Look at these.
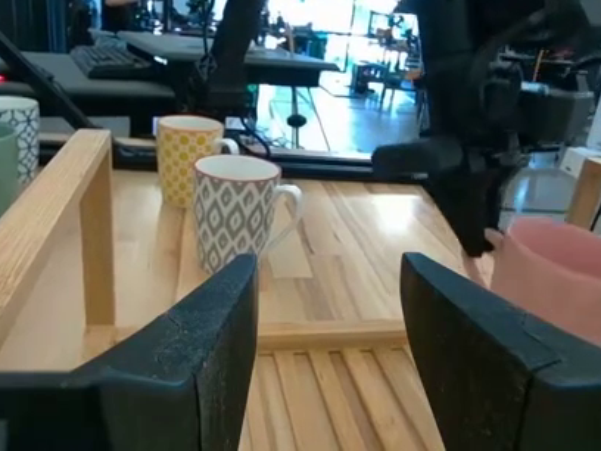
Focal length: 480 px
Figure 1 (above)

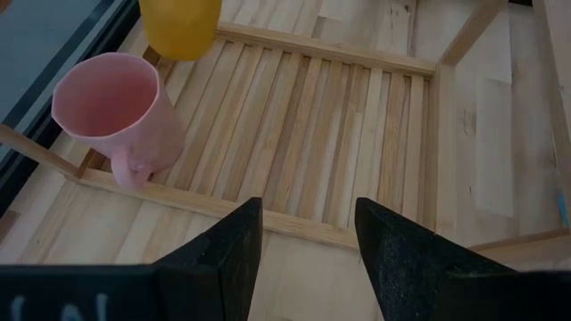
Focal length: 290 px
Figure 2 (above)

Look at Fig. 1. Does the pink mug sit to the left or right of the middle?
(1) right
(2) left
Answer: (1) right
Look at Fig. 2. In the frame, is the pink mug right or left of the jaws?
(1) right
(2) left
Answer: (2) left
